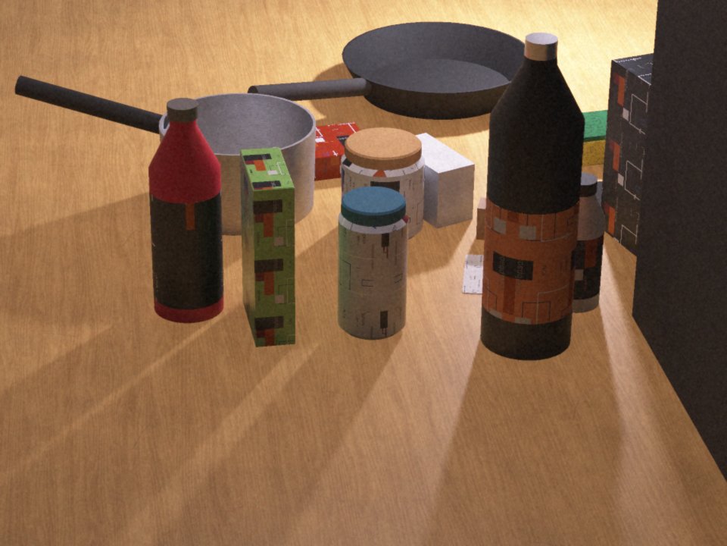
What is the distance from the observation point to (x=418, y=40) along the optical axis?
8.604 ft

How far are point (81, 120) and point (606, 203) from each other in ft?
2.182

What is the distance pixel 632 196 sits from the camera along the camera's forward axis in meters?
2.123

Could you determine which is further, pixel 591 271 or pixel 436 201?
pixel 436 201

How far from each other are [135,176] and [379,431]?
60.4 cm

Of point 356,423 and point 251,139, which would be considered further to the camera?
point 251,139

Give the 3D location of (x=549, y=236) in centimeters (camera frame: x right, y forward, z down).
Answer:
(17.2, 188.6, -3.3)

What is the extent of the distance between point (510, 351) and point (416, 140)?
0.310 meters

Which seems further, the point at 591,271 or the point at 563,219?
the point at 591,271

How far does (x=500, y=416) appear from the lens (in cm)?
185.5

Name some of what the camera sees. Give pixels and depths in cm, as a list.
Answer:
- jar (372, 262): 193.2 cm

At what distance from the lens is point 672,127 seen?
1855 mm

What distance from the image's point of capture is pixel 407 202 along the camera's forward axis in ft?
7.021

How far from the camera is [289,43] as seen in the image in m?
2.677

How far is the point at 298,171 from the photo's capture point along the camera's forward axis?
2.176 m

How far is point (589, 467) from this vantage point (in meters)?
1.781

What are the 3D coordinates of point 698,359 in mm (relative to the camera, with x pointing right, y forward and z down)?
(300, 1820, 78)

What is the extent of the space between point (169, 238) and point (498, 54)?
764 millimetres
